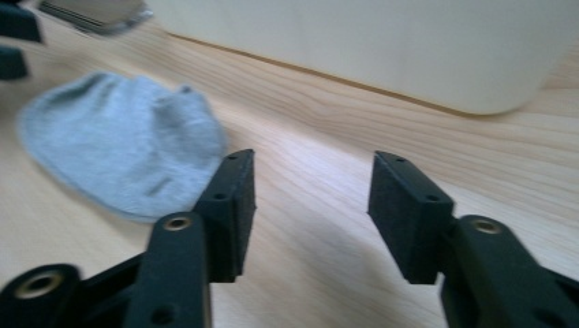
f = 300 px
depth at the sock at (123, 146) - 0.171 m
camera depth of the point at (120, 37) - 0.265 m
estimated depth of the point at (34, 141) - 0.186 m
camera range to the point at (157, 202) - 0.141 m
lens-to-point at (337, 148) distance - 0.153 m
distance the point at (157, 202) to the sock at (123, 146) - 0.053 m
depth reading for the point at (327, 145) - 0.156 m
